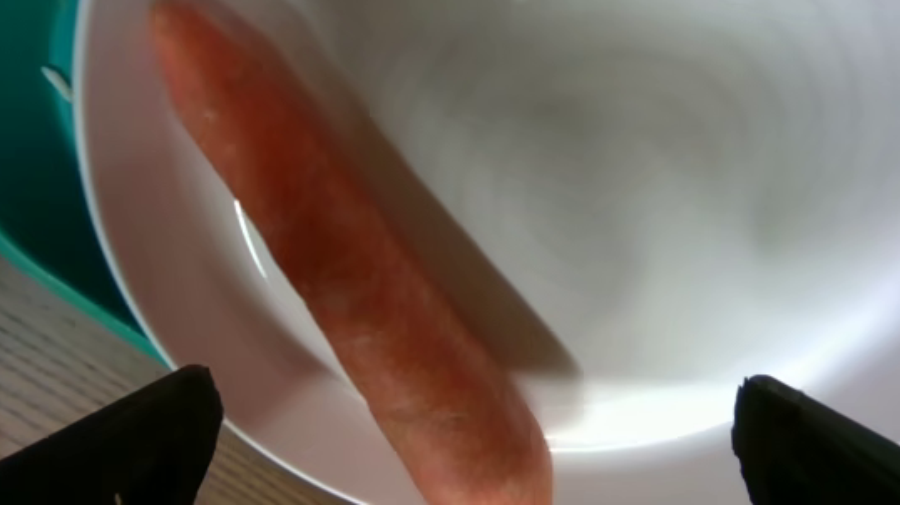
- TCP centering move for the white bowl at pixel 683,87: 1.6 inches right, 1.8 inches up
